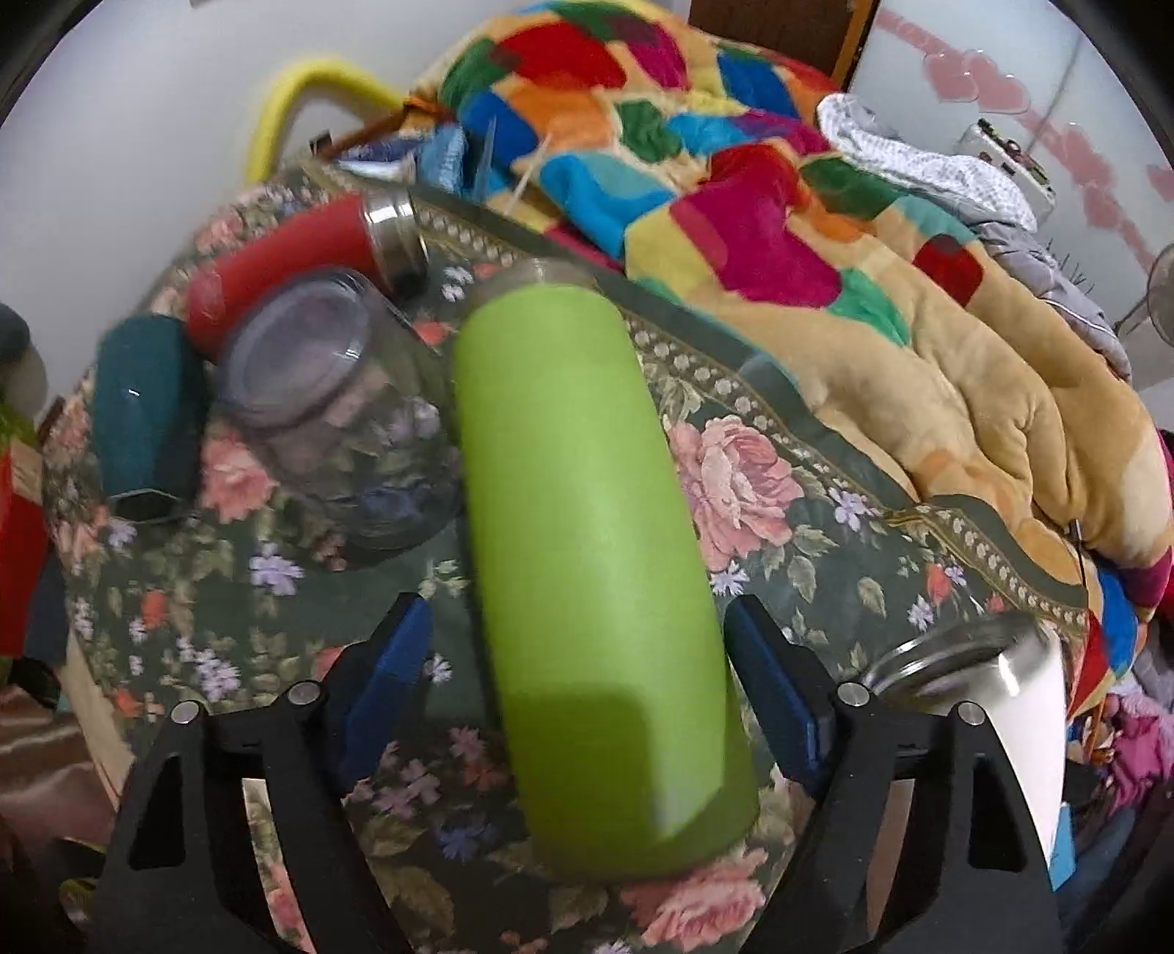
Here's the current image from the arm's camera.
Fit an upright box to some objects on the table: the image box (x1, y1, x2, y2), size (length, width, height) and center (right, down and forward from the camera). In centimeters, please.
1. clear plastic jar: [217, 270, 460, 550]; [5.9, 5.6, 8.3]; [-7.0, -1.7, 13.3] cm

